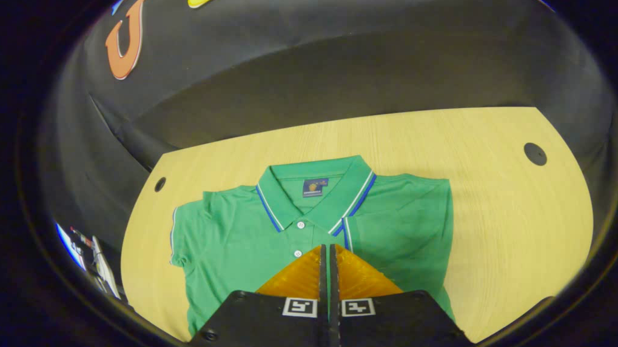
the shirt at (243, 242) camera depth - 244 millimetres.
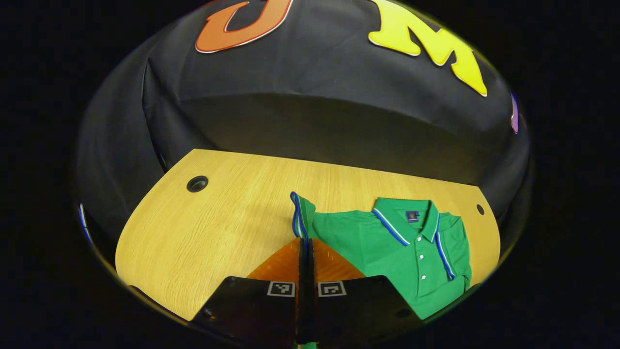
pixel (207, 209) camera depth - 231 millimetres.
